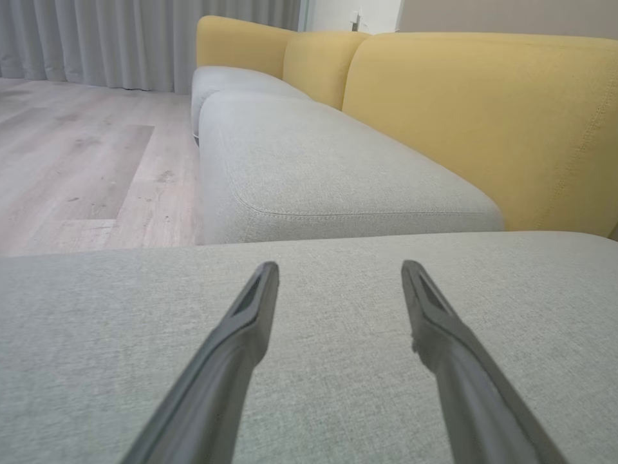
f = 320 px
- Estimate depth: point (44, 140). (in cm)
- 152.4 cm
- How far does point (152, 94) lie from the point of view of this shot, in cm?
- 285.6 cm
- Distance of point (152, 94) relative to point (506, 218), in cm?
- 305.1 cm
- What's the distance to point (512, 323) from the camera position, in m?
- 0.219 m
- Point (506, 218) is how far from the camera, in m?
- 0.657 m
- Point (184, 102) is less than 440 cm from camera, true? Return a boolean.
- true
